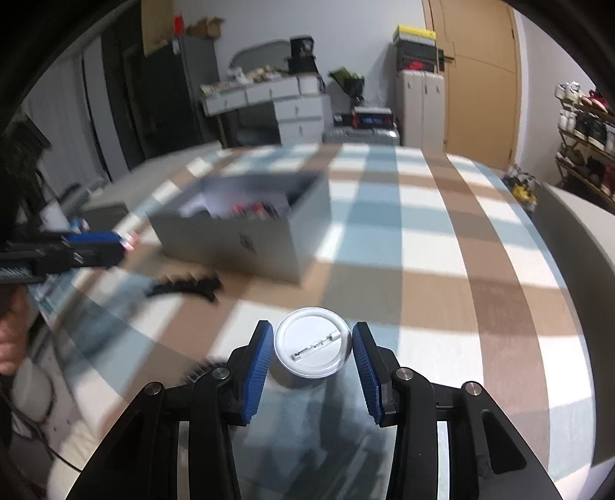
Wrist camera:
What depth would a depth sensor at the camera report for the white badge at 312,340? 12.3cm
Would you say pixel 405,384 is behind pixel 211,265, depth-wise, from the camera's view? no
Say which is nearer to the lens: pixel 396,81 or pixel 412,205. pixel 412,205
Tell me the distance between the camera and pixel 238,410. 6.3cm
Say the depth of pixel 343,389. 12.9cm
